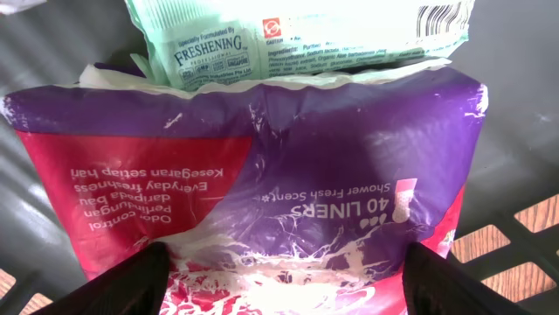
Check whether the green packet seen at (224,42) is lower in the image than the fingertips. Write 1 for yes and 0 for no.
0
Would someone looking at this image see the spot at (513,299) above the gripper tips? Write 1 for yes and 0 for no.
0
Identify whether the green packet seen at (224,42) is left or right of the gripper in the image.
left
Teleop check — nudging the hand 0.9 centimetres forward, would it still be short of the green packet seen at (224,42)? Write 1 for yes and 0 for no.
1
